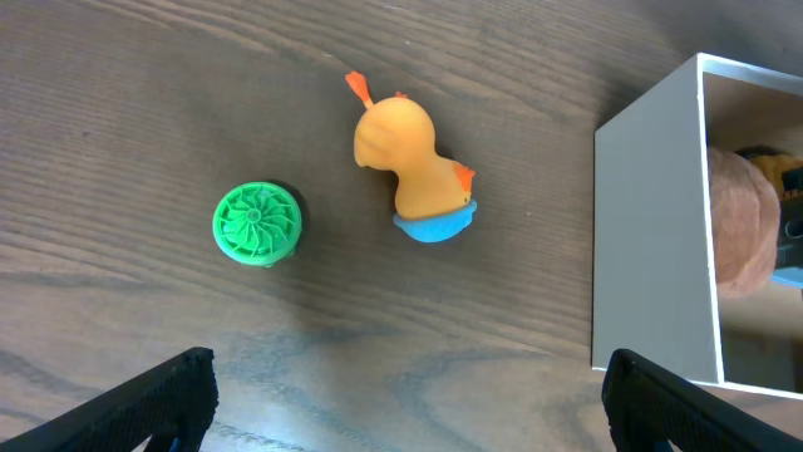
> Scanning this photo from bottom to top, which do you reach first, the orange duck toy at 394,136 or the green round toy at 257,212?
the green round toy
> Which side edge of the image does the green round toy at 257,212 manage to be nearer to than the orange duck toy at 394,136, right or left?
left
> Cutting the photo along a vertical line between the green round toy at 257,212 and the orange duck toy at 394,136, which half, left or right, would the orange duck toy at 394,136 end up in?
right
